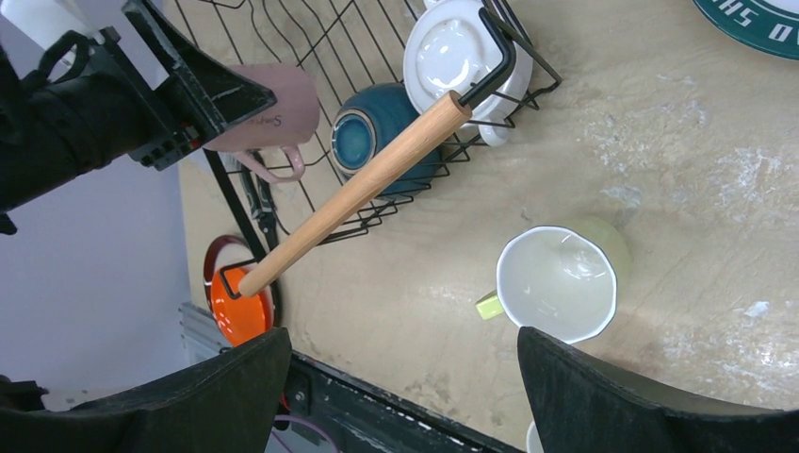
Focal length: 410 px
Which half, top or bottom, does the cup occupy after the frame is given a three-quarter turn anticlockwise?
Bottom.
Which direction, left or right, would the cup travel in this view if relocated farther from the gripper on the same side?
Right.
